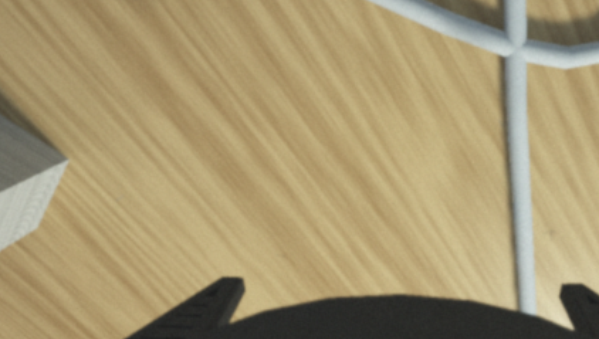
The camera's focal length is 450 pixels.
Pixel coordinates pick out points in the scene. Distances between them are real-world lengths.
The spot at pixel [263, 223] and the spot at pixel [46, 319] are 114 mm apart.
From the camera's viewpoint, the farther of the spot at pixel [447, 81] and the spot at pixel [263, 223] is the spot at pixel [263, 223].
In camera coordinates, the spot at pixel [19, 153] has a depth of 169 mm.
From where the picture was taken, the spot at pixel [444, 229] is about 149 mm away.
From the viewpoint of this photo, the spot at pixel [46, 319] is 215 mm away.
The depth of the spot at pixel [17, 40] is 166 mm.
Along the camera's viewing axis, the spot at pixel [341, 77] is 141 mm out.
